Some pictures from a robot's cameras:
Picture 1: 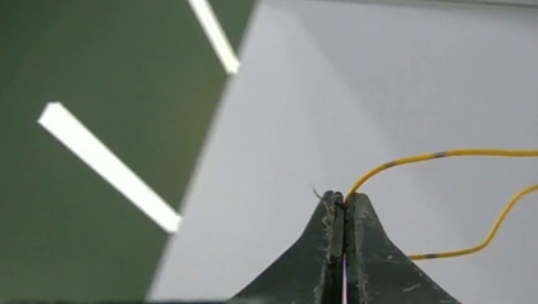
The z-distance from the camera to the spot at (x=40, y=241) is 1033 mm.
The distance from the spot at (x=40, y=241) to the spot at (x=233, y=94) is 431 mm.
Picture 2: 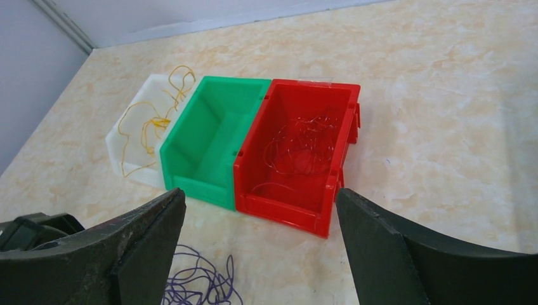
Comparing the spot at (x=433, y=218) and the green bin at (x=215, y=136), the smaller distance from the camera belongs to the spot at (x=433, y=218).
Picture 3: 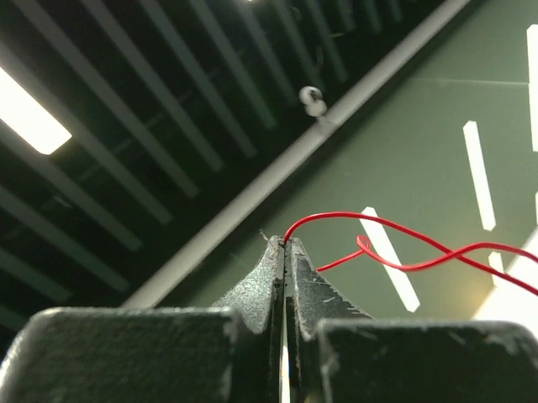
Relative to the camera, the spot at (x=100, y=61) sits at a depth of 1236 mm.
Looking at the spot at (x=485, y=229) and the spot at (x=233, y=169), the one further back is the spot at (x=233, y=169).
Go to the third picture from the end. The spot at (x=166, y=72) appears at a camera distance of 1143 mm.
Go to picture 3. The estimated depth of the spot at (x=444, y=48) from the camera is 1695 mm.
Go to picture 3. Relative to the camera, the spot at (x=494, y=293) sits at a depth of 731 mm.
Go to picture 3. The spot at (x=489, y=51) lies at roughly 1487 mm from the camera.
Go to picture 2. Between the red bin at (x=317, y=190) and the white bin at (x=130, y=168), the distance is 289 mm.
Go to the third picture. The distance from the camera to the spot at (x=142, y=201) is 1435 mm.
